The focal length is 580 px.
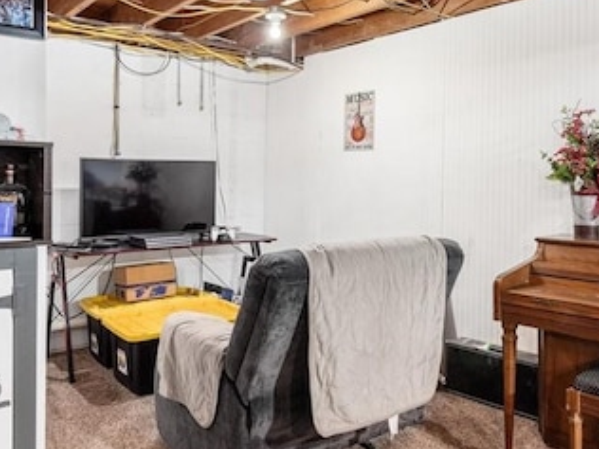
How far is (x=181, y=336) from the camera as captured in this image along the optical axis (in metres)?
2.61

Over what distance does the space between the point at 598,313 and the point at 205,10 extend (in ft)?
9.93

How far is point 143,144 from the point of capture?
4.82 m

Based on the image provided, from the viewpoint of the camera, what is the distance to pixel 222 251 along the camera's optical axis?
5.19 metres

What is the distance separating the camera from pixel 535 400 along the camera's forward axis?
2.90m

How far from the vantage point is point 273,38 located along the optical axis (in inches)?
174

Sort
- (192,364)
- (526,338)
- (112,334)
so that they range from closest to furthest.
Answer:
1. (192,364)
2. (526,338)
3. (112,334)

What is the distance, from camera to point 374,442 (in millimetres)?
2769

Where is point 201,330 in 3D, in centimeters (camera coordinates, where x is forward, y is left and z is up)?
(259, 40, -45)

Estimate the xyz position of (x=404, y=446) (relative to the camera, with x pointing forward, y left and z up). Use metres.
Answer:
(2.73, -0.50, -1.03)

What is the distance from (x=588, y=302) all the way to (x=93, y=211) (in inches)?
131

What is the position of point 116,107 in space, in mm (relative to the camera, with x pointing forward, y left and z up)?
(4656, 1357, 902)

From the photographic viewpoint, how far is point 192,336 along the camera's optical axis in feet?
8.37

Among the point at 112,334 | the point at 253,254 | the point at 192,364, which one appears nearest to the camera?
the point at 192,364

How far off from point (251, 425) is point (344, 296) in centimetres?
59

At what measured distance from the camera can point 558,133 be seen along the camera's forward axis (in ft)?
9.70

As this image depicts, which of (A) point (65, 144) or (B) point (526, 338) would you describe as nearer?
(B) point (526, 338)

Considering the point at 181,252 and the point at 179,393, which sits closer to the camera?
the point at 179,393

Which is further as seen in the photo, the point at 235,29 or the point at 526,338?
the point at 235,29

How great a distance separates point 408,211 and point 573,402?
6.55 ft

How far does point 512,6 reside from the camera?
315cm

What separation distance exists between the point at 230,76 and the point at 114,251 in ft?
6.32

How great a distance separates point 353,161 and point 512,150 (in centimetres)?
143
